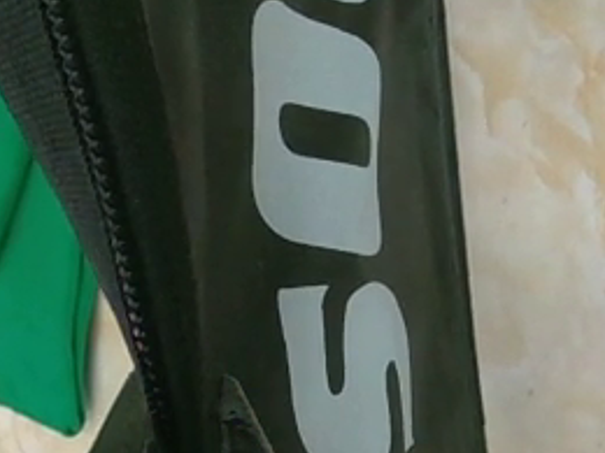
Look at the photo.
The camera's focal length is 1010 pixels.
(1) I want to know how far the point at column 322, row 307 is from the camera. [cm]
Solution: 17.8 cm
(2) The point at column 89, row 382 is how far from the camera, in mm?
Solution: 421 mm
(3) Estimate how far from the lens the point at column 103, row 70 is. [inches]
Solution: 3.8 in
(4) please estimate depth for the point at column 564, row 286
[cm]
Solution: 29.6 cm
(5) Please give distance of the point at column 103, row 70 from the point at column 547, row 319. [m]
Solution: 0.228 m
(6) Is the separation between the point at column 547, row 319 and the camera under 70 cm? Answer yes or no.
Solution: Yes
